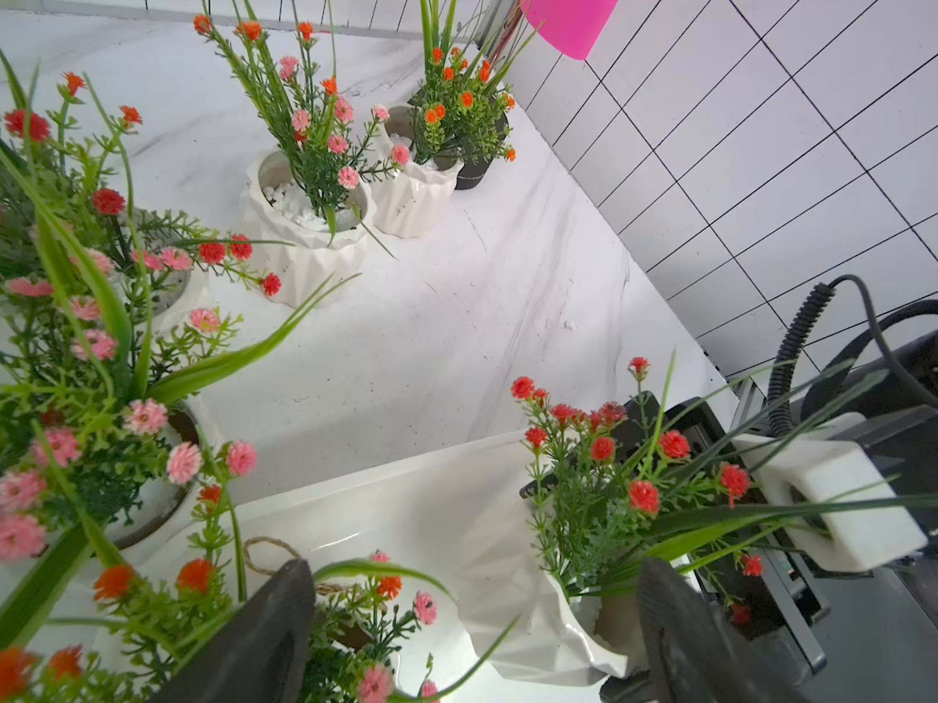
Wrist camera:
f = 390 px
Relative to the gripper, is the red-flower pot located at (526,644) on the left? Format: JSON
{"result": false}

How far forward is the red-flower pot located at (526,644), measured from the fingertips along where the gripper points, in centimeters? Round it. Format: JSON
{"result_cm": 4}

